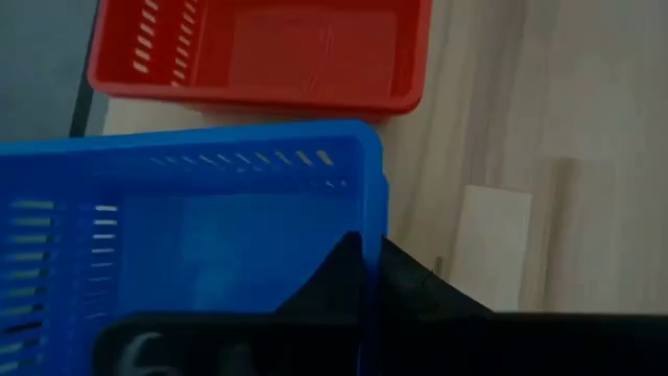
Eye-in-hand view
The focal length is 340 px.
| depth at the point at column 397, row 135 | 0.233 m |
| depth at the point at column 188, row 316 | 0.035 m |
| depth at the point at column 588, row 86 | 0.215 m |
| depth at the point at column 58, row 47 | 1.119 m |
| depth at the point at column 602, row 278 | 0.204 m |
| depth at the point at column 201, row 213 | 0.181 m |
